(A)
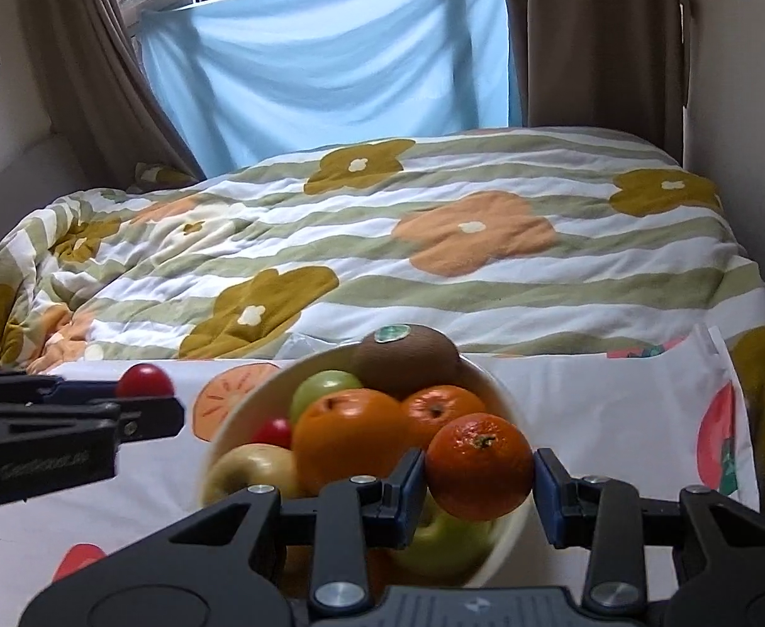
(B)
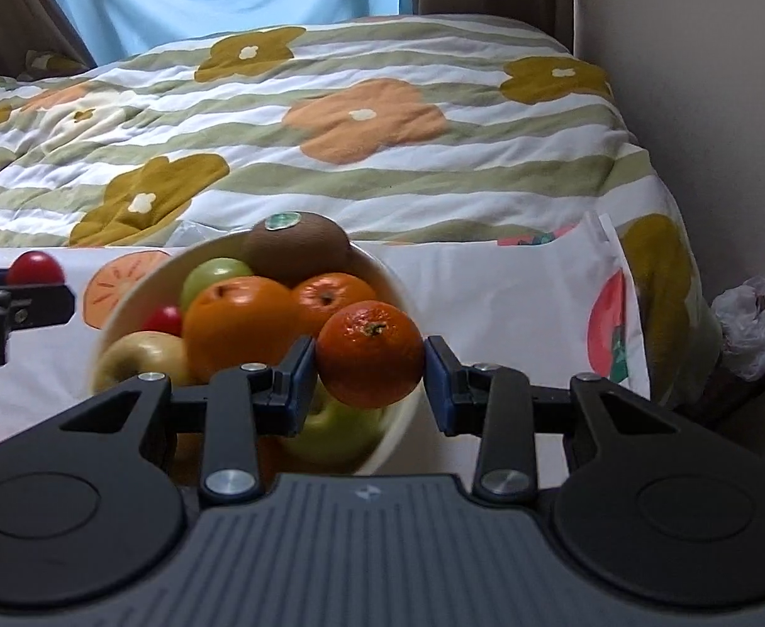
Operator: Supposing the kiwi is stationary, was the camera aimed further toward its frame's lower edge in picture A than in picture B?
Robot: No
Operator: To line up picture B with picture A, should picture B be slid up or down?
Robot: Down
